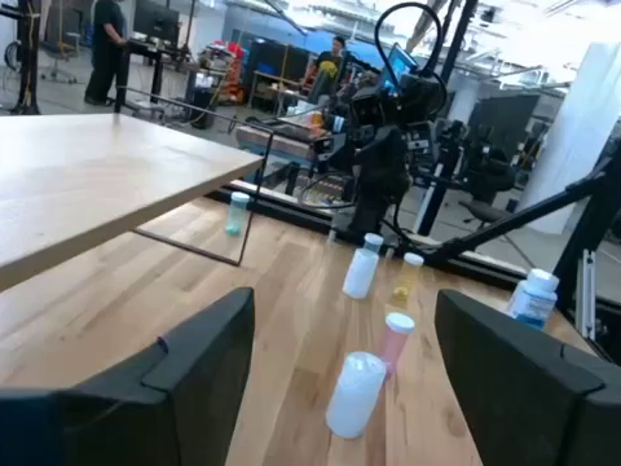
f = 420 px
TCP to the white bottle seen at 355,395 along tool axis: 0.155 m
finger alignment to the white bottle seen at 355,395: 0.019 m right / 0.162 m down
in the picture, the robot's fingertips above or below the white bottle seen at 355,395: above
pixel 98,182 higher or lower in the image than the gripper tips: higher
